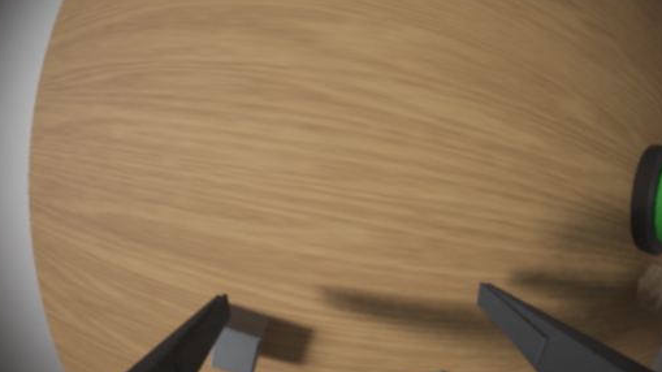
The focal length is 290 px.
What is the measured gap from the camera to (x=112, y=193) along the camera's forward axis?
129mm

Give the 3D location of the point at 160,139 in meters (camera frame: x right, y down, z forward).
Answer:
(-0.085, -0.024, 0.127)

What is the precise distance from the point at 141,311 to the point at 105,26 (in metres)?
0.175

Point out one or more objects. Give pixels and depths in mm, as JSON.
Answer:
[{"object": "block", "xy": [239, 342], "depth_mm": 113}, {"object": "cube", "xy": [648, 285], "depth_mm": 124}]

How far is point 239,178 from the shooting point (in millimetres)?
129

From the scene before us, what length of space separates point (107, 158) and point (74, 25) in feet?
0.344

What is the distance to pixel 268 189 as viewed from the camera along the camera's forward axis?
0.130 m

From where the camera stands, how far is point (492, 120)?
0.416 feet

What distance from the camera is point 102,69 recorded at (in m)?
0.122

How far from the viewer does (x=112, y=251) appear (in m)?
0.133

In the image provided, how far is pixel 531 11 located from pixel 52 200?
323 millimetres

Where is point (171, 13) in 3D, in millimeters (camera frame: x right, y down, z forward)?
(-86, -94, 120)

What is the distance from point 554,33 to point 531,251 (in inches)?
5.24

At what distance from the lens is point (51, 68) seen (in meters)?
0.121

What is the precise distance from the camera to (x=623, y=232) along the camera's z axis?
133 millimetres
